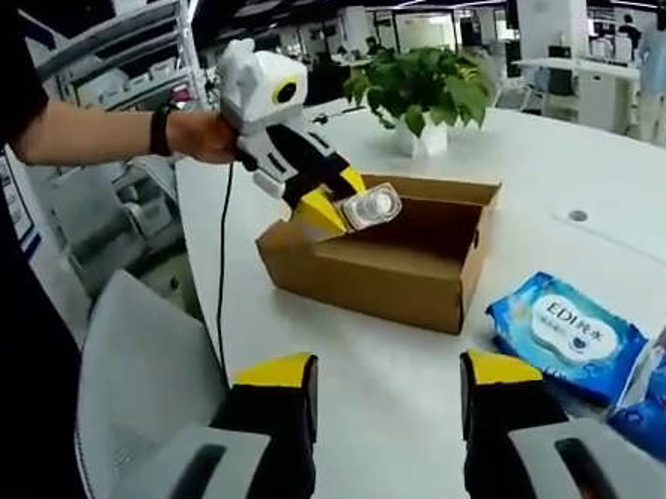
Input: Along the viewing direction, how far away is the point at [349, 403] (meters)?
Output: That's 0.315 meters.
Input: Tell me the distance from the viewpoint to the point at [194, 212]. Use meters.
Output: 0.859 meters from the camera.
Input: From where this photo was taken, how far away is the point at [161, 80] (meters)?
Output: Its depth is about 1.789 meters.
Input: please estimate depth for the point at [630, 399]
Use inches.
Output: 6.7 inches.
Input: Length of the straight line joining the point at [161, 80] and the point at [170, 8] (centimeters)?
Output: Roughly 56.7 centimeters.
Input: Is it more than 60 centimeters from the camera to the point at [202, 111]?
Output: Nope
